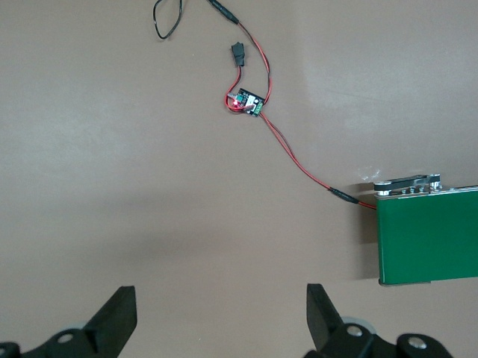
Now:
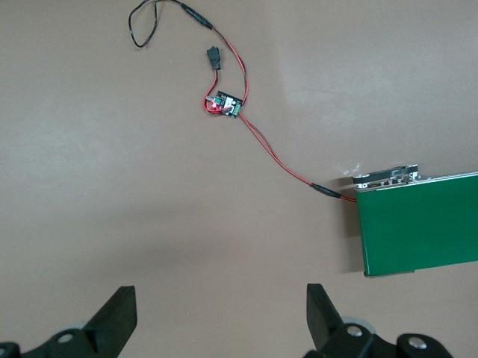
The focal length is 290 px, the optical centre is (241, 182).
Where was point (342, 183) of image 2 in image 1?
[360, 189]
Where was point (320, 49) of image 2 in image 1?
[347, 51]
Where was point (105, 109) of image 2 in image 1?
[123, 100]
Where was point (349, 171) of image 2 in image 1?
[368, 177]
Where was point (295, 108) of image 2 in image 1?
[318, 110]
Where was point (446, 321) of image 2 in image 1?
[457, 334]
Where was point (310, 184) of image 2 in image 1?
[328, 188]
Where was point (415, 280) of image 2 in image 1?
[428, 291]
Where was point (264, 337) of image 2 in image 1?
[272, 340]
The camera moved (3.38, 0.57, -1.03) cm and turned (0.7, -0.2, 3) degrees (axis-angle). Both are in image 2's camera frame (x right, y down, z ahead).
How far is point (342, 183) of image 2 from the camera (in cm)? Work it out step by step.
In image 1: (360, 189)
Lens distortion: small
With the camera's turn undone = (360, 189) rotated by (-0.7, 0.2, -3) degrees = (362, 186)
Disparity in x = 362 - 342 = 20 px
Pixels from centre = 362 - 241 = 121 px
Depth = (focal length * move right - pixels from centre * move ahead) / disparity = (290 * 3.38 - 121 * (-1.03)) / 20 = (980.2 - (-124.63)) / 20 = 1104.83 / 20 = 55.2 cm
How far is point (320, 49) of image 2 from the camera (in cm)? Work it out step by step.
In image 1: (347, 51)
Lens distortion: small
With the camera's turn undone = (347, 51) rotated by (-0.7, 0.2, -3) degrees = (341, 50)
Disparity in x = 341 - 320 = 21 px
Pixels from centre = 341 - 241 = 100 px
Depth = (focal length * move right - pixels from centre * move ahead) / disparity = (290 * 3.38 - 100 * (-1.03)) / 21 = (980.2 - (-103)) / 21 = 1083.2 / 21 = 51.6 cm
